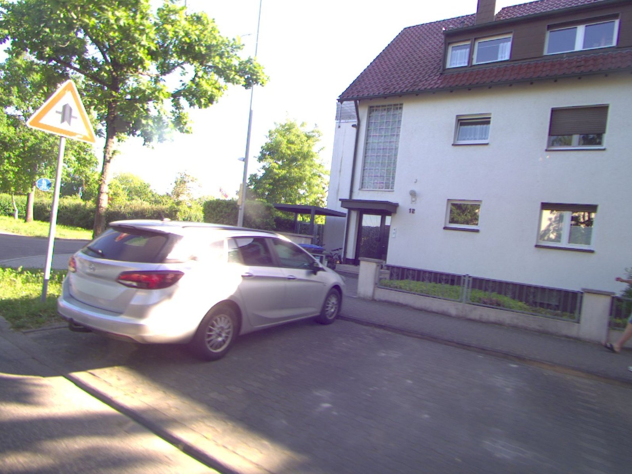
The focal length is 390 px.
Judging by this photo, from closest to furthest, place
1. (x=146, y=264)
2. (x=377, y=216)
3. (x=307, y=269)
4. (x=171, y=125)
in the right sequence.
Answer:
(x=146, y=264)
(x=307, y=269)
(x=171, y=125)
(x=377, y=216)

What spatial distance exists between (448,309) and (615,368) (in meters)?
3.20

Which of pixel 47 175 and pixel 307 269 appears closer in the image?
pixel 307 269

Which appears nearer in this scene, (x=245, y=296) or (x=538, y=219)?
(x=245, y=296)

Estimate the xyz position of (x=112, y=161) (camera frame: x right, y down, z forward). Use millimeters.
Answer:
(-3884, -1386, 7649)

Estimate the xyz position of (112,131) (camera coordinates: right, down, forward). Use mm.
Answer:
(-3828, -1908, 7565)

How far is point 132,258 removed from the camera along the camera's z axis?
4.02m

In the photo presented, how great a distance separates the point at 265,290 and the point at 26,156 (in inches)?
955

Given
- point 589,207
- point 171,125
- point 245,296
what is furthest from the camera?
point 589,207

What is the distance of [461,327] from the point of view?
7.05 metres

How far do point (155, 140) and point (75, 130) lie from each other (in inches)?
111

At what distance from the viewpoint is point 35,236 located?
19.7 meters

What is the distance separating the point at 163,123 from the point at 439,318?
6.70 meters

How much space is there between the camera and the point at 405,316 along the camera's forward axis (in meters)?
7.58

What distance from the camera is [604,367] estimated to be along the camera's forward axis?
530 centimetres

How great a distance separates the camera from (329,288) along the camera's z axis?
6530 mm

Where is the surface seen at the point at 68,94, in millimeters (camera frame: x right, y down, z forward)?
(-3342, -1855, 5470)

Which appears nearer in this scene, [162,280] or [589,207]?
[162,280]

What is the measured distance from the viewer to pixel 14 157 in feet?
71.5

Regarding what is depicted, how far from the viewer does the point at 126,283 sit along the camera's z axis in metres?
3.84

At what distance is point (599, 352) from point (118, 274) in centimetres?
707

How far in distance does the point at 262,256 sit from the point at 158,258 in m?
1.54

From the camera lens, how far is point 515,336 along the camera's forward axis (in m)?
6.71
